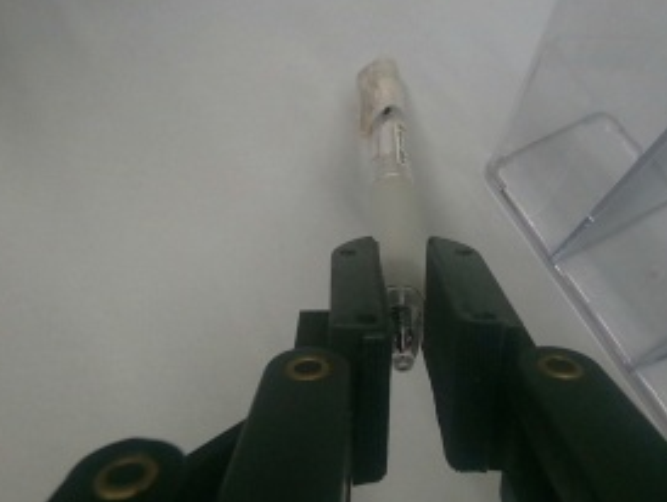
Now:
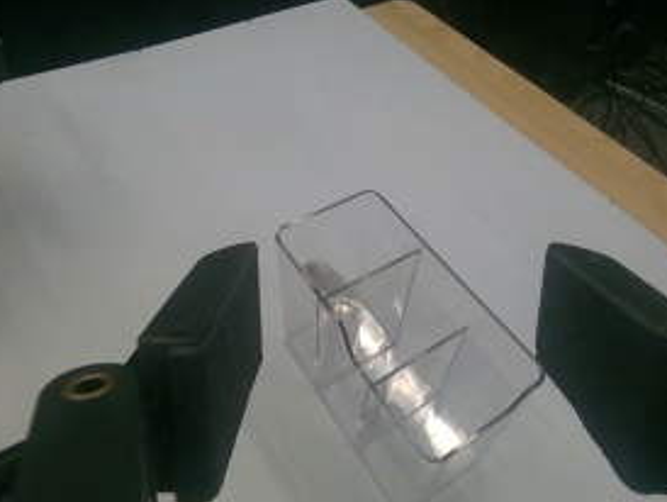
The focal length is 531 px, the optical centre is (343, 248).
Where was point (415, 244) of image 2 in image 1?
out of view
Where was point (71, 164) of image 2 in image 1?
out of view
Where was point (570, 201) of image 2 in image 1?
out of view
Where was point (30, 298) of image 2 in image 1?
[66, 79]
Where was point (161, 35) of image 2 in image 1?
out of view
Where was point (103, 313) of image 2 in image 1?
[181, 109]
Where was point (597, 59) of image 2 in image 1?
out of view
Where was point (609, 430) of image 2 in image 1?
on the gripper
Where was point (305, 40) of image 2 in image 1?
out of view
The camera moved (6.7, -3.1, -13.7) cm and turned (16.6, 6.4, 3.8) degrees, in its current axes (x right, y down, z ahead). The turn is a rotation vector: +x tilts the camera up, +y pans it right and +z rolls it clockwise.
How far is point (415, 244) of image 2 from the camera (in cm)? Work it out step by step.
Match in image 1: out of view, so can't triangulate
Depth ≈ 26.6 cm
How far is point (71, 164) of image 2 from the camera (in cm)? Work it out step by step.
Match in image 1: out of view, so can't triangulate
Depth ≈ 42.3 cm
